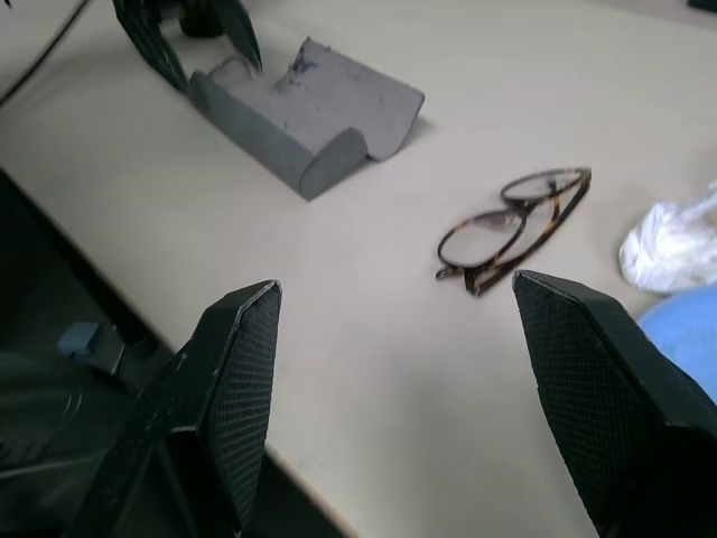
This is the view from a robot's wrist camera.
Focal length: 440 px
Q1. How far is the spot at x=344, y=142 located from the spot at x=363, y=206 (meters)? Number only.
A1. 0.043

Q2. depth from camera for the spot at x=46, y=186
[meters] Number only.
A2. 0.312

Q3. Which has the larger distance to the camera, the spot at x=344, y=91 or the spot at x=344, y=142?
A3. spot at x=344, y=91

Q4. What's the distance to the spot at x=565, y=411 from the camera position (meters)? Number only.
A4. 0.079

